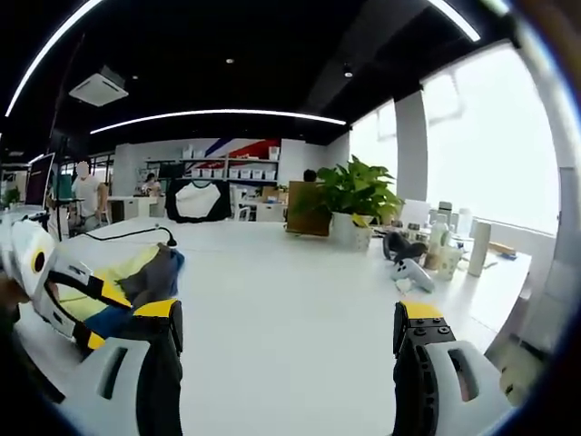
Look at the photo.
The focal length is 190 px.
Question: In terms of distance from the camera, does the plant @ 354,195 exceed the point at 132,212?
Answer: no

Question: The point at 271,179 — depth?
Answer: Approximately 5166 millimeters.

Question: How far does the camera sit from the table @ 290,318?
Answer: 275 millimeters from the camera.

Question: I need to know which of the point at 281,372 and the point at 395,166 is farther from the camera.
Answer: The point at 395,166 sits farther back.

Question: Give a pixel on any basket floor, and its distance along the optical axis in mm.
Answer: The camera can't see the basket floor from here.

